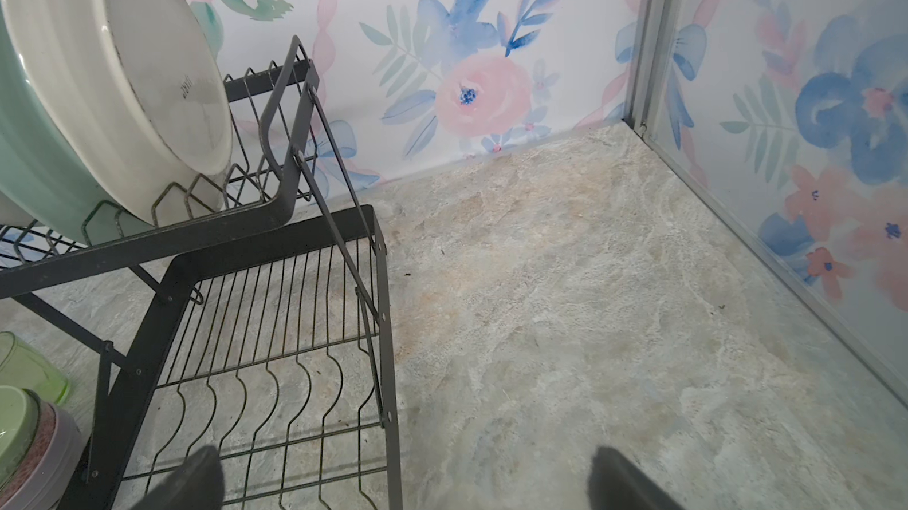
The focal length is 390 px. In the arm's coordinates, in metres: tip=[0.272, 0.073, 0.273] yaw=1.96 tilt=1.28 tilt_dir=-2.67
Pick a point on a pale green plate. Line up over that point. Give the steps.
Pale green plate: pixel (2, 127)
Spot straight below the gripper: below the picture
Gap right in the picture ≈ -0.191 m
Gap up in the picture ≈ 0.148 m
Picture right, in the arm's axes = (cos(yaw), sin(yaw)) = (cos(1.96), sin(1.96)) = (-0.379, 0.925)
Picture up, in the arm's axes = (-sin(yaw), cos(yaw)) = (-0.925, -0.379)
Move = gap right × picture right + gap up × picture up = -0.191 × (-0.379, 0.925) + 0.148 × (-0.925, -0.379) = (-0.065, -0.233) m
Target = tip + move = (0.272, 0.073) + (-0.065, -0.233) = (0.207, -0.160) m
Distance to move = √((-0.065)² + (-0.233)²) = 0.242 m
Lined up before moving (within 0.02 m)? 0.242 ≥ 0.02, so no
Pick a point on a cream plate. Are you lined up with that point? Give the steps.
Cream plate: pixel (109, 42)
Spot straight below the gripper: below the picture
Gap right in the picture ≈ -0.133 m
Gap up in the picture ≈ 0.177 m
Picture right, in the arm's axes = (cos(yaw), sin(yaw)) = (cos(1.96), sin(1.96)) = (-0.379, 0.925)
Picture up, in the arm's axes = (-sin(yaw), cos(yaw)) = (-0.925, -0.379)
Move = gap right × picture right + gap up × picture up = -0.133 × (-0.379, 0.925) + 0.177 × (-0.925, -0.379) = (-0.113, -0.190) m
Target = tip + move = (0.272, 0.073) + (-0.113, -0.190) = (0.159, -0.117) m
Distance to move = √((-0.113)² + (-0.190)²) = 0.221 m
Lined up (within 0.02 m)? 0.221 ≥ 0.02, so no
